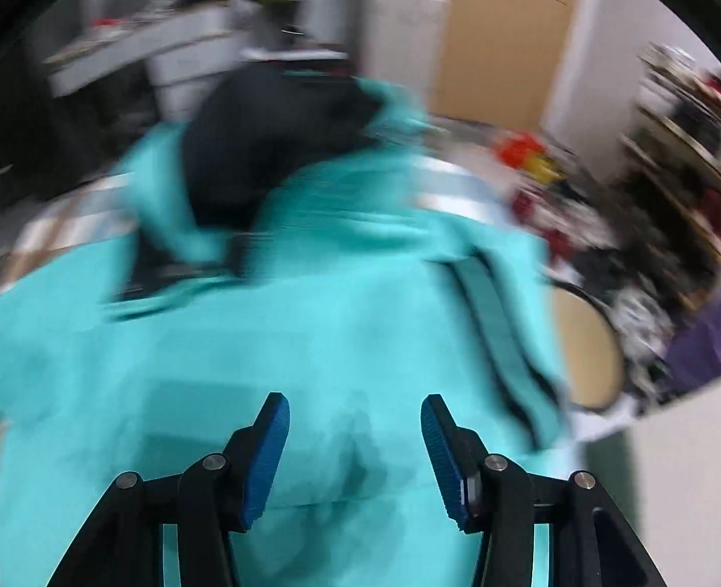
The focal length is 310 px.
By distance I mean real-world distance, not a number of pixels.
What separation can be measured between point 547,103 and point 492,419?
1.940 metres

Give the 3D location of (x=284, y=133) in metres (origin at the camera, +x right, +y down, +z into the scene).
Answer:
(-0.050, -0.108, 0.187)

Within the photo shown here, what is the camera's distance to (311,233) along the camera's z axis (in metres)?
0.197

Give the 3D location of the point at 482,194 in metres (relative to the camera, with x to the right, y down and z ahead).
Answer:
(0.140, -0.115, 0.330)

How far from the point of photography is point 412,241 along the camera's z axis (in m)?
0.242

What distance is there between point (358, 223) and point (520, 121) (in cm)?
182.4

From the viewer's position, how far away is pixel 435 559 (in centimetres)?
11.1

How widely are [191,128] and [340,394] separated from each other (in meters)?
0.208

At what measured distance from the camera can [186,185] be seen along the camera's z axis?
19.7 cm

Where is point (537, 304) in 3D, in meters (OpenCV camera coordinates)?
(0.121, 0.006, 0.191)

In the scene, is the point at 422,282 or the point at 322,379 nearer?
the point at 322,379

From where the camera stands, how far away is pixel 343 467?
14.6 cm

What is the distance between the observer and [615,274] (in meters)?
0.729

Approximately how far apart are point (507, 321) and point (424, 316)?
0.055 meters

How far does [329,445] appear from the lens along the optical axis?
153mm

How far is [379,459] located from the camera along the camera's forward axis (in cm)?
14.9

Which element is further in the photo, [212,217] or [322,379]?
[212,217]

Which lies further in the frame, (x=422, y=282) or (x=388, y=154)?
(x=422, y=282)

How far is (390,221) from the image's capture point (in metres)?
0.225

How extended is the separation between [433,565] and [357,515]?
0.161 ft

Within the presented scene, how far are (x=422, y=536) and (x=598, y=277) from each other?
0.929m
